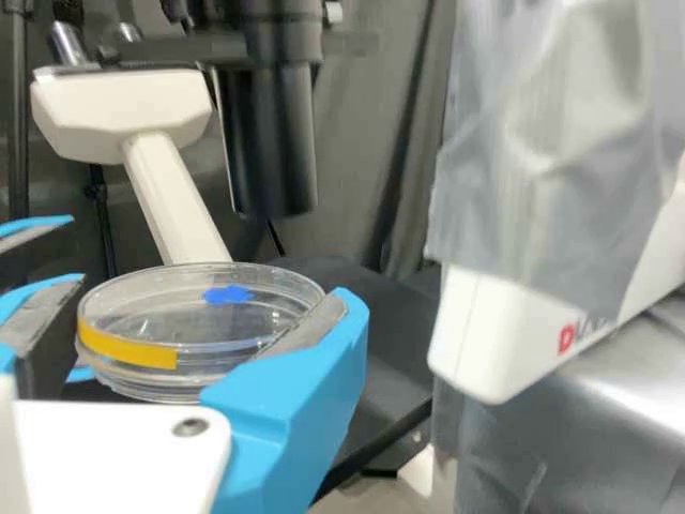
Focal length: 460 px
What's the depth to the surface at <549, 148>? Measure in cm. I'd estimate 8.6 cm.
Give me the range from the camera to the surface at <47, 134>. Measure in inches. I'd say 14.5 in.
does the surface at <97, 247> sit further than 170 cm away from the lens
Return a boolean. False
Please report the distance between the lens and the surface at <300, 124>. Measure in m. Estimated at 0.223 m.
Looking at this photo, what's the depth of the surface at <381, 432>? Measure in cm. Roughly 20.8 cm.
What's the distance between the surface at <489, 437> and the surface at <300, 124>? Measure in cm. Straight line: 16.0 cm.
